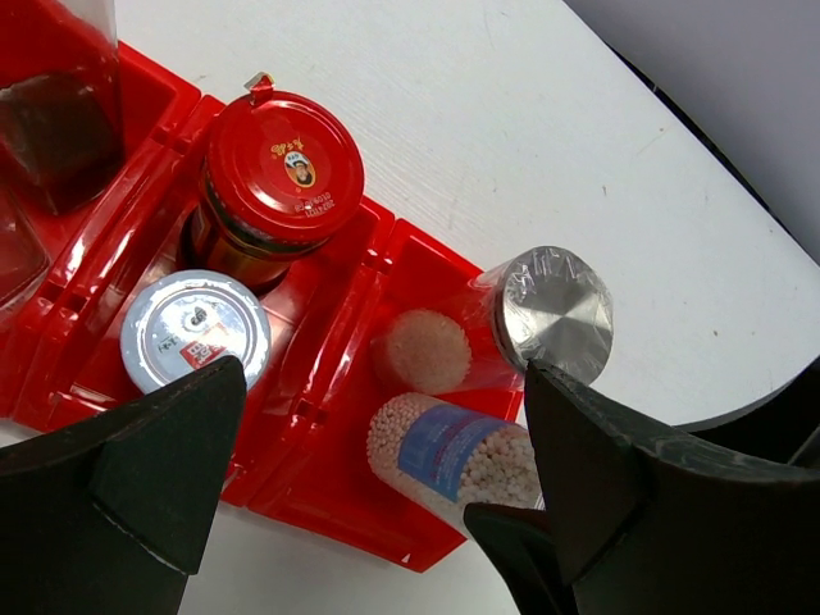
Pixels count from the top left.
1. How big is the sideways gap from the hand to the red tray at x=305, y=458, and which way (meters)? Use a full sentence.
The lateral shift required before the jaws line up with the red tray at x=305, y=458 is 0.042 m to the left.
2. How far apart sideways are the gripper tips and the red-capped jar at x=283, y=169, and in what direction (meters)? Use a full sentence.
The sideways correction needed to align the end effector with the red-capped jar at x=283, y=169 is 0.042 m to the left.
3. What direction, left or right, puts the gripper in line with the silver-lidded container at x=195, y=317? Use a full sentence.
Horizontally, the silver-lidded container at x=195, y=317 is offset from the gripper to the left.
4. Looking at this photo, what's the depth of the silver-lidded container at x=195, y=317 (meters)? Use a full sentence.
From where the picture was taken, the silver-lidded container at x=195, y=317 is about 0.215 m away.
5. How far should the end effector advance along its axis to be level with the red tray at x=305, y=458 (meters)? Use a full sentence.
Moving straight along its axis, the tool tip reaches the level of the red tray at x=305, y=458 after 0.021 m.
